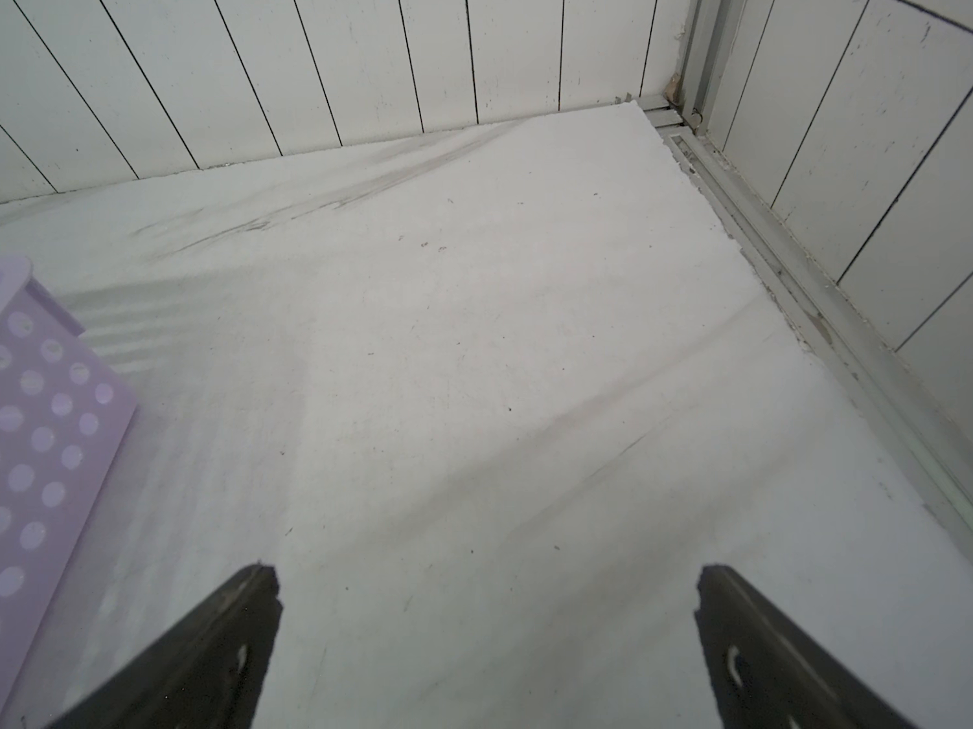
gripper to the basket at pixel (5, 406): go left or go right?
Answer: To bring the tool in line with the basket at pixel (5, 406), nudge it left.
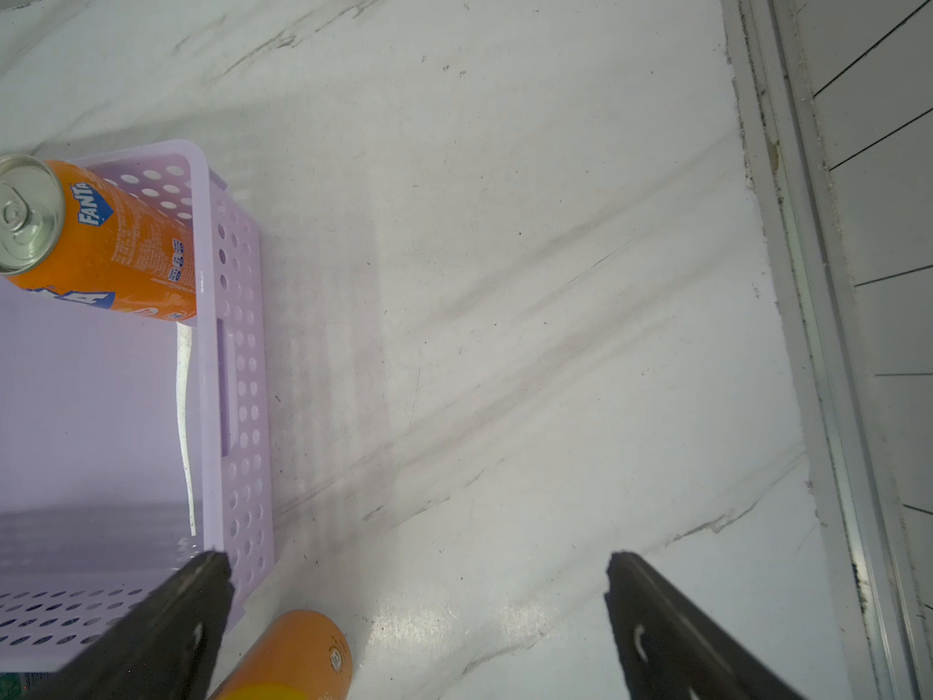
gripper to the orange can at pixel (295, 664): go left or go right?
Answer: To bring the tool in line with the orange can at pixel (295, 664), nudge it left.
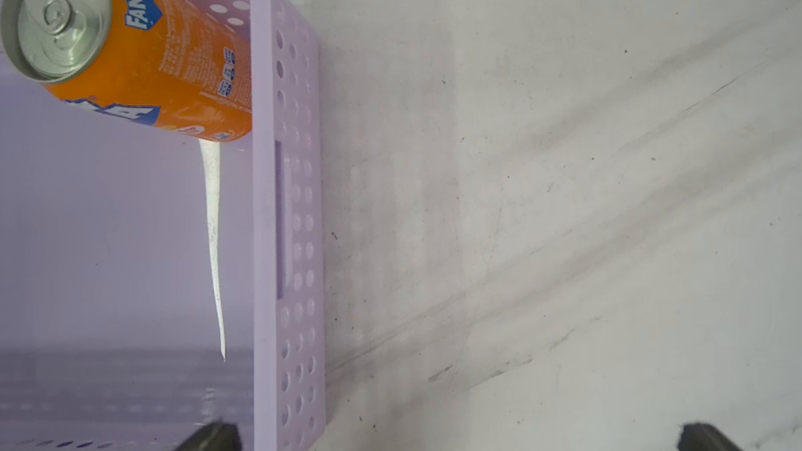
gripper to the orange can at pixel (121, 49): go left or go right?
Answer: To bring the tool in line with the orange can at pixel (121, 49), nudge it left.
